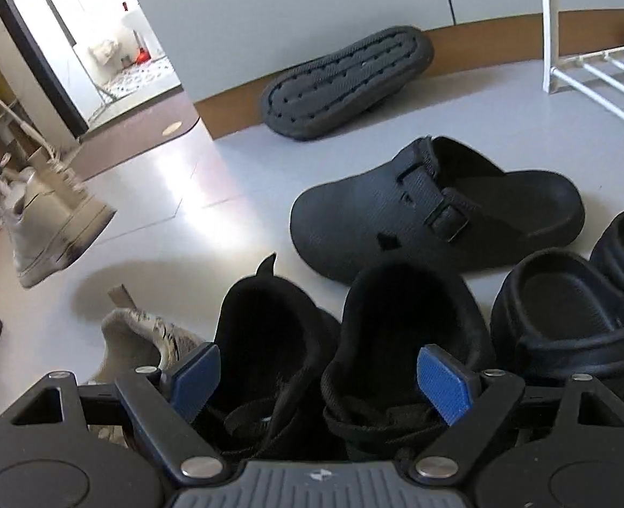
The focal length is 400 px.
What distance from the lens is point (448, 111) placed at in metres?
0.548

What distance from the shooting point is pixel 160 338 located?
30.2 centimetres

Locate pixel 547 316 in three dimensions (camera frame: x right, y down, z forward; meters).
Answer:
(0.163, 0.043, 0.240)

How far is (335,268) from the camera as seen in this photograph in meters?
0.370

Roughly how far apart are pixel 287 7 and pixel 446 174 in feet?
1.333

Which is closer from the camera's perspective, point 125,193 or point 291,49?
point 291,49

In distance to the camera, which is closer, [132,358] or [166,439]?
[166,439]

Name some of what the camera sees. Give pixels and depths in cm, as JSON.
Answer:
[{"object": "white sneaker", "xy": [52, 219], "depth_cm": 37.7}]

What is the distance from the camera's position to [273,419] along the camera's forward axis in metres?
0.193

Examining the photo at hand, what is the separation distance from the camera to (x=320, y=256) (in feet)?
1.236

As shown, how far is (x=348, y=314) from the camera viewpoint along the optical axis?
0.259 metres

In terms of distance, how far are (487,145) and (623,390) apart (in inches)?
15.04

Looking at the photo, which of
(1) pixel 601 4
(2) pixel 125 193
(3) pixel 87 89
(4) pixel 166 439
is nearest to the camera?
(4) pixel 166 439

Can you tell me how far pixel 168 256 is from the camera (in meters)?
0.536

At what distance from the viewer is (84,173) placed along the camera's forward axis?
97.9cm

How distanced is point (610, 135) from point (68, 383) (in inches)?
22.81

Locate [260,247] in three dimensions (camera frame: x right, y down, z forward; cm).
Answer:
(-6.2, -0.8, 47.8)

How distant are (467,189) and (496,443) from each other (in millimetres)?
329
